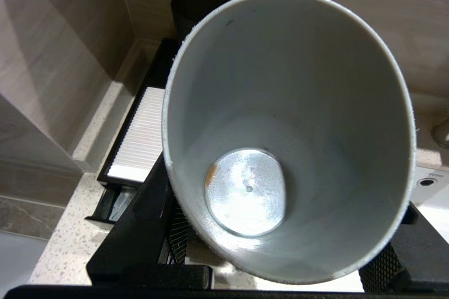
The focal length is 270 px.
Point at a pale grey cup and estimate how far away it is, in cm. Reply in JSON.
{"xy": [287, 89], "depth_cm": 11.7}
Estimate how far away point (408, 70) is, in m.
0.42
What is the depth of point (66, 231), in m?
0.35
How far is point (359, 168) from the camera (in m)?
0.10
